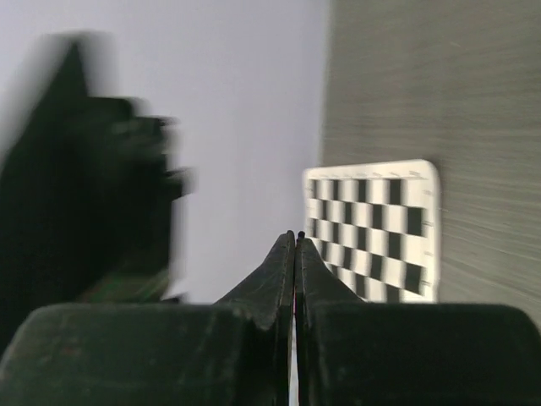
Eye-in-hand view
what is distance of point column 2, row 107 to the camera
Somewhere near 55.1cm.
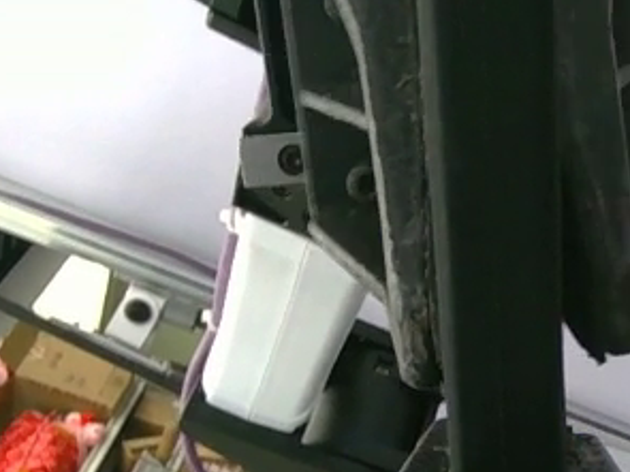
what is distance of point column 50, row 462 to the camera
Somewhere near 405.5cm.
